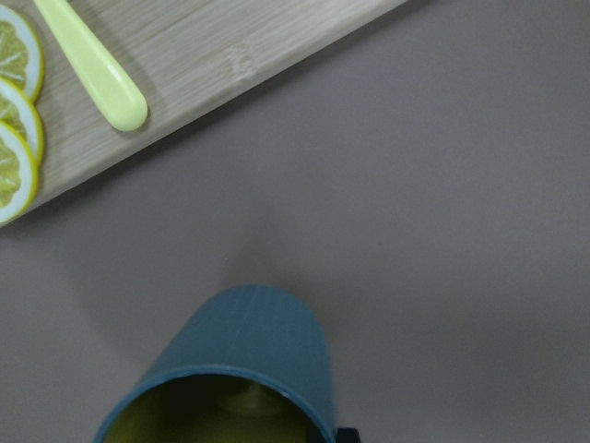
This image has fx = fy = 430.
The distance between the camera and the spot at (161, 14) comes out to 21.0 centimeters.
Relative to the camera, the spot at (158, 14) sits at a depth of 21.0 centimeters.
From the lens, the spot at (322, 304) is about 24.4 centimeters away.
